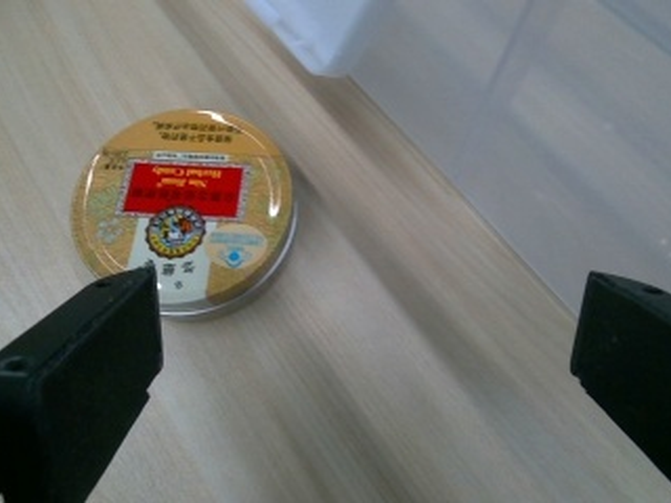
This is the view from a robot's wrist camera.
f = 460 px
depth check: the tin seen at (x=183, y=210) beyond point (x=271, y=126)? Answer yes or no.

No.

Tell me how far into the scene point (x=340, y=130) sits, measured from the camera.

Looks like 18.3 cm.

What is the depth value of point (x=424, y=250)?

Depth: 16.5 cm.

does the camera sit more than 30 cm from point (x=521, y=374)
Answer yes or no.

No.

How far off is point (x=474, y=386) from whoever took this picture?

Somewhere near 14.8 cm.

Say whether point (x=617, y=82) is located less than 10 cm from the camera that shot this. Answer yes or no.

No.

